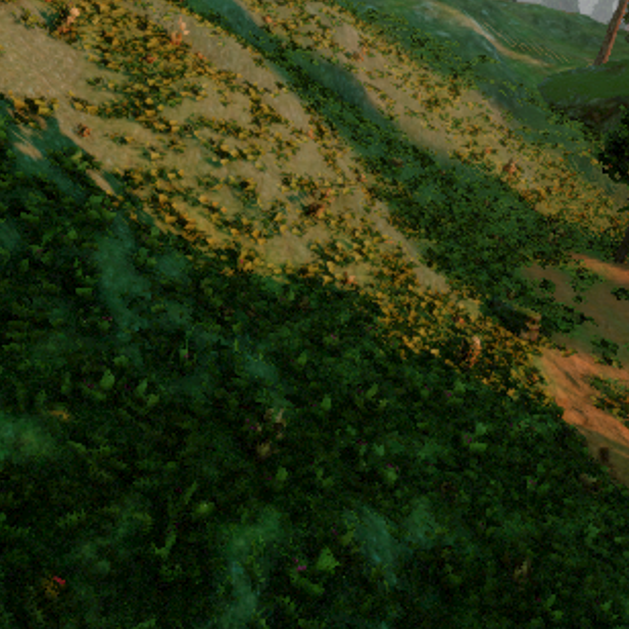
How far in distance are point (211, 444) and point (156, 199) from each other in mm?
7238

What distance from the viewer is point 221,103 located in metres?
18.0

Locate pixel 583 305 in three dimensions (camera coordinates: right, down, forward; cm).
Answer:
(895, -43, 2184)

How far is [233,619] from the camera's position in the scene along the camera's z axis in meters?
7.27

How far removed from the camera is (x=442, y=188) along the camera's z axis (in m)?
24.8

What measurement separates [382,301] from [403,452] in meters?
5.47

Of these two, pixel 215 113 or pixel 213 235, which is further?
pixel 215 113

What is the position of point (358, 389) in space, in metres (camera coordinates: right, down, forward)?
(0.84, 1.31, 12.70)

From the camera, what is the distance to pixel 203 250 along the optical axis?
1420 cm

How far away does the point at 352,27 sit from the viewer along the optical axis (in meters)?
30.5

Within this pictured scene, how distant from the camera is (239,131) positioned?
695 inches

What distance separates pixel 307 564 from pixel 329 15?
26.8 metres

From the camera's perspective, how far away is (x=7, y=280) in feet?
30.2

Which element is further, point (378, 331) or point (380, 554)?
point (378, 331)

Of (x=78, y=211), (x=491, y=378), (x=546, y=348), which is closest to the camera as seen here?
(x=78, y=211)

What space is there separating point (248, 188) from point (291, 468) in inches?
337

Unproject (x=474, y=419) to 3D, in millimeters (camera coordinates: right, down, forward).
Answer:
(3292, 2042, 13845)

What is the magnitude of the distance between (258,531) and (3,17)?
13.6 metres

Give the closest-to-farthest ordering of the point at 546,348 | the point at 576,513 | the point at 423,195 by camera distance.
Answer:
the point at 576,513 < the point at 546,348 < the point at 423,195

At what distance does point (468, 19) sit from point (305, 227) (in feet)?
94.3

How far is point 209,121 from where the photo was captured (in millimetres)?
16989

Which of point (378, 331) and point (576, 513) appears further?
point (378, 331)

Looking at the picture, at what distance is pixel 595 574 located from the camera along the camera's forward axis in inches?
440
